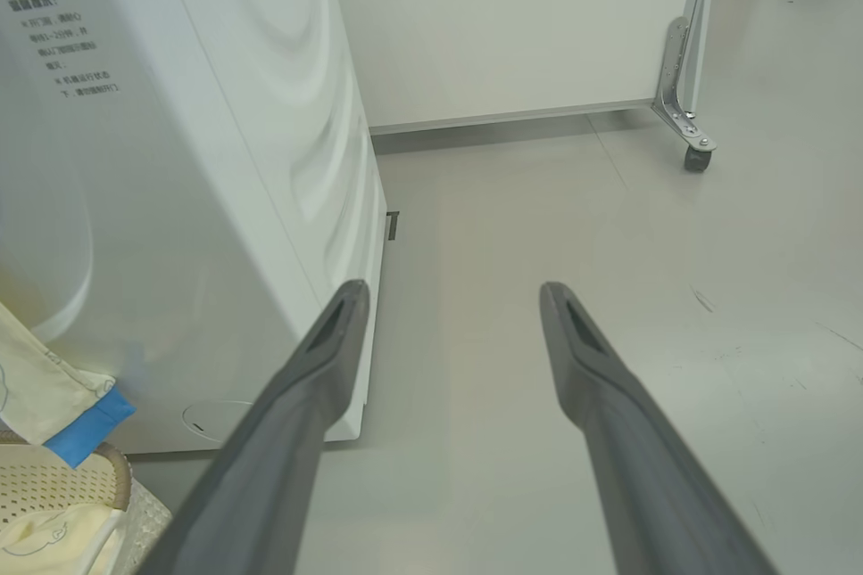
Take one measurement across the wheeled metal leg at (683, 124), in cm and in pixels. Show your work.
Physical span: about 25.0 cm
Opposite edges: (666, 41), (693, 172)
Span in pixels = sqrt((693 - 666)^2 + (172 - 41)^2) = 134 px
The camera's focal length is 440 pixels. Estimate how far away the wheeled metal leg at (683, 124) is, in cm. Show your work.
Depth = focal length * physical span / span in pixels = 440 * 25.0 / 134 = 82.1 cm
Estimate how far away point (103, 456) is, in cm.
35.6
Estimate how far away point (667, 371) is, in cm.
51.9
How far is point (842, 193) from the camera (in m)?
0.720
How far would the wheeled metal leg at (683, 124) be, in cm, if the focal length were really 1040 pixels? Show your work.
Depth = focal length * physical span / span in pixels = 1040 * 25.0 / 134 = 194.0 cm
